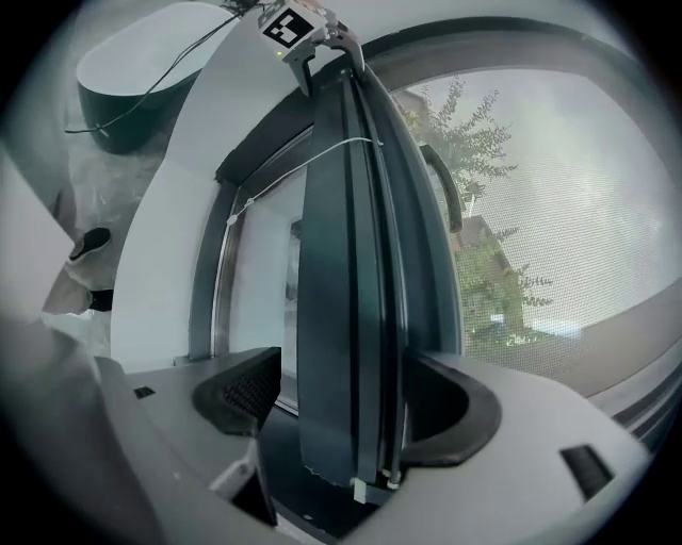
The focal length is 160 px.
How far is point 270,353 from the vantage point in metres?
0.076

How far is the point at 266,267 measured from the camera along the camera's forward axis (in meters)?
0.476

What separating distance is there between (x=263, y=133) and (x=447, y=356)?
67.3 cm

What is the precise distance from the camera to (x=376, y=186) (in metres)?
0.113

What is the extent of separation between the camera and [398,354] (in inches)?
3.40

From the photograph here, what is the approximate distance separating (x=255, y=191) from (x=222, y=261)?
336mm

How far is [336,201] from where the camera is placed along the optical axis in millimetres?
124

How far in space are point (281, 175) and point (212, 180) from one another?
348 millimetres

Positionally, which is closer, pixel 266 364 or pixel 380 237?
pixel 266 364

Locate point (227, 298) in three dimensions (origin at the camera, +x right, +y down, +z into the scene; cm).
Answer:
(-42.3, 10.6, 53.7)

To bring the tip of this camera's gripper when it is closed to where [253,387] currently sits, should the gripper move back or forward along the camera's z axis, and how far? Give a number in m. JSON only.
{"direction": "back", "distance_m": 0.049}

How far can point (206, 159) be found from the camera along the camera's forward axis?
45.1 centimetres

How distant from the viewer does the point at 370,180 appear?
0.113 m

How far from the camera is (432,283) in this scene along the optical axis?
0.093 meters

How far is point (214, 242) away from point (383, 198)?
0.686m

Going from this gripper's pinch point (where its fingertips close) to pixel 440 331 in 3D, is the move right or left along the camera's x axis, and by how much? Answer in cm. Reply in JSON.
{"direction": "right", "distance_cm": 6.6}

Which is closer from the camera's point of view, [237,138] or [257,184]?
[237,138]

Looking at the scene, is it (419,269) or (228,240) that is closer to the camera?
(419,269)

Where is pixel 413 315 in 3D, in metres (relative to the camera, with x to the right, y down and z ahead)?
(0.047, 0.028, 0.095)

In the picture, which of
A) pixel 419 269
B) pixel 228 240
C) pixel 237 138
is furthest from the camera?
pixel 228 240

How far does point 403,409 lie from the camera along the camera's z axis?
2.98 inches

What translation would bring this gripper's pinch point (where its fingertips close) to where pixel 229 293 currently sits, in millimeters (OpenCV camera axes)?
(-411, 33, 439)

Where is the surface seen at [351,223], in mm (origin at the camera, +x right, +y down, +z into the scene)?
(8, -35, 114)

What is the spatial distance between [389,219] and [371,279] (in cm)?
4.4

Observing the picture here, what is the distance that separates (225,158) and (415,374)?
79.1 centimetres

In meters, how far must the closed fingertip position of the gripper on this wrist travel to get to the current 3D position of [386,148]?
0.167

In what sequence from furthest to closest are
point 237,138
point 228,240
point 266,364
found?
point 228,240 > point 237,138 > point 266,364
